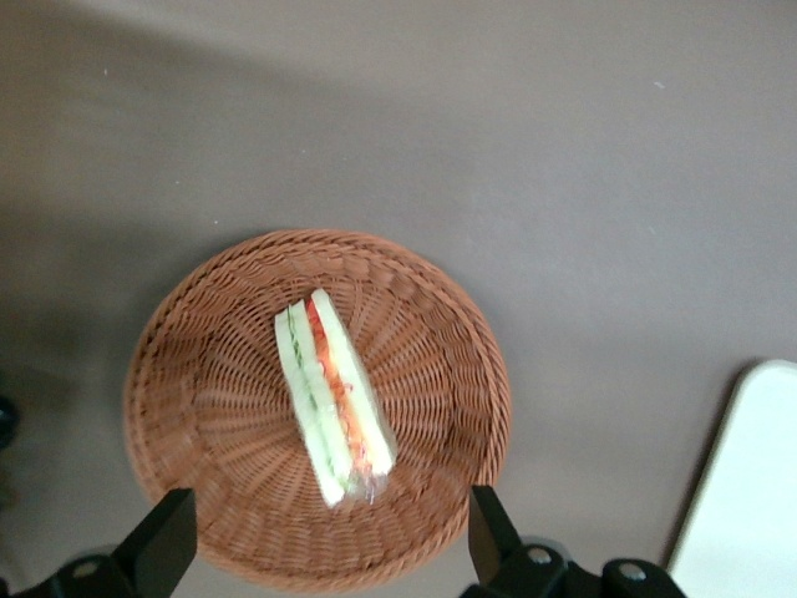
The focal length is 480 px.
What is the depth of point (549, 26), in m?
0.389
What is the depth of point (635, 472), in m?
0.454
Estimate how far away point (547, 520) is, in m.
0.454
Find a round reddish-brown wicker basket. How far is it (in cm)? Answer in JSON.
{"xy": [212, 429], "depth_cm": 40.2}
